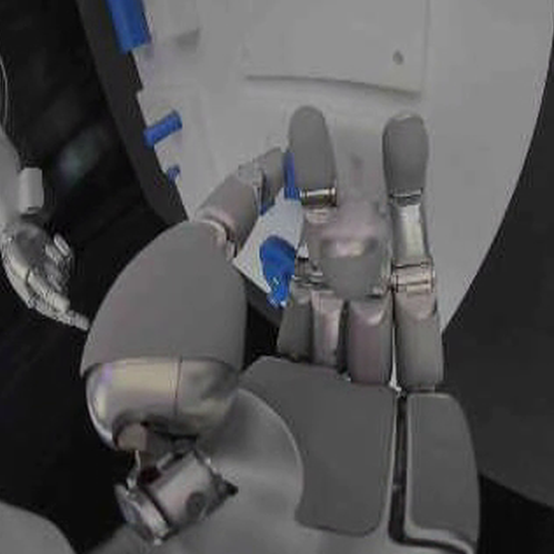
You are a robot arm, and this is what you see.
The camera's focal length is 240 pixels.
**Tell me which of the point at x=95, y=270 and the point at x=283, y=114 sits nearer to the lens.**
the point at x=283, y=114

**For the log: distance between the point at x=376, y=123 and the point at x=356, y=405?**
9.4 centimetres

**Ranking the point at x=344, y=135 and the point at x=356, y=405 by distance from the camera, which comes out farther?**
the point at x=344, y=135

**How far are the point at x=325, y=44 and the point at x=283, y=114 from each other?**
4.5 centimetres

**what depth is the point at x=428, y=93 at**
7.5 centimetres

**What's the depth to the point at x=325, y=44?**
8.4 centimetres

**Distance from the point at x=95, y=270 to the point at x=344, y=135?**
122.3 centimetres

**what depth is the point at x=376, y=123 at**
9.6 centimetres

